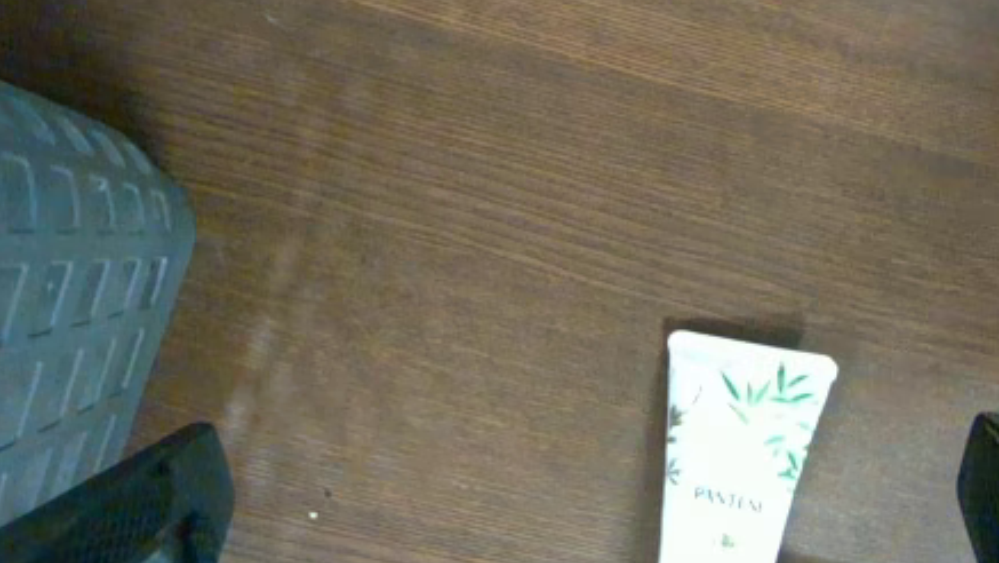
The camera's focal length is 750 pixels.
Q: Straight-line distance, gripper fingertips to the grey basket at (28, 216)? (Unit: inches) A rough figure will do.
A: 8 in
